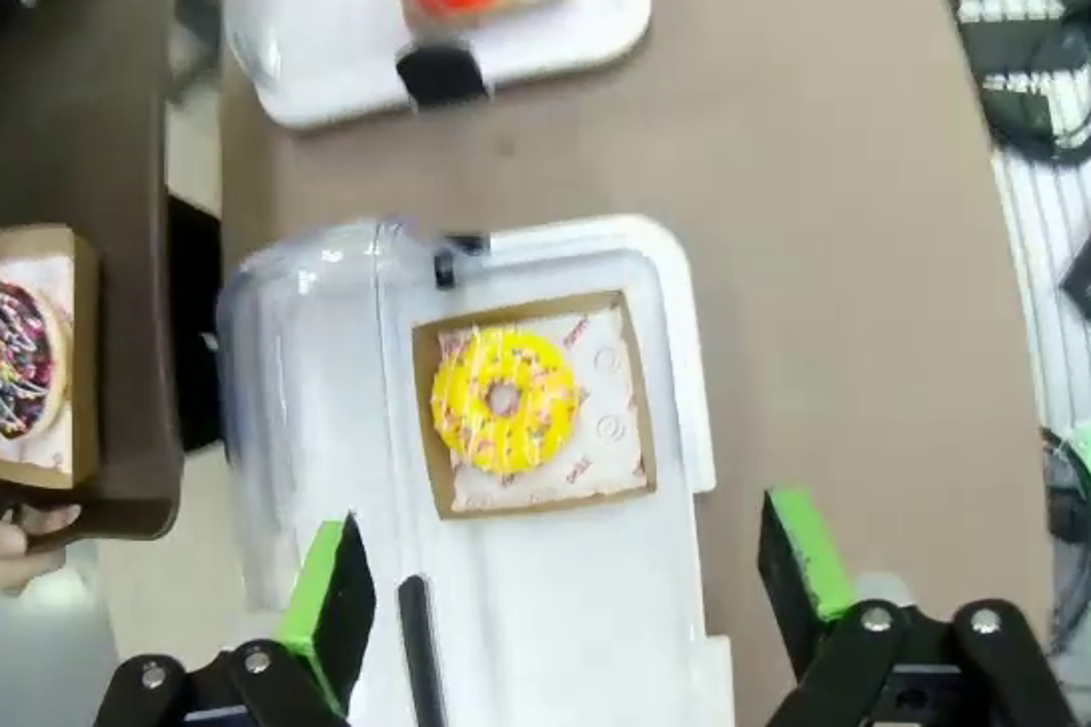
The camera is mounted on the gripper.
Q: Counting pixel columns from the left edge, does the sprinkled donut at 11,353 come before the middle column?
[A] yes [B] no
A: [A]
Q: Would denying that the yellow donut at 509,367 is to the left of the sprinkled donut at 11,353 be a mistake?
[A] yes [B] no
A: [B]
